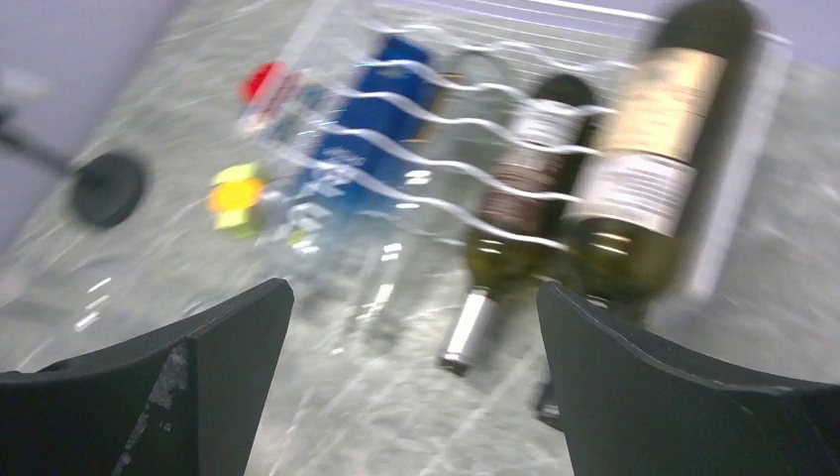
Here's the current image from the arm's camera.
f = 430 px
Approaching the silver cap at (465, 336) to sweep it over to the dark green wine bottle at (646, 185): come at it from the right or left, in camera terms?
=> left
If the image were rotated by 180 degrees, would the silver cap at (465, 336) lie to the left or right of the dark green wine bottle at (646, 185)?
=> right
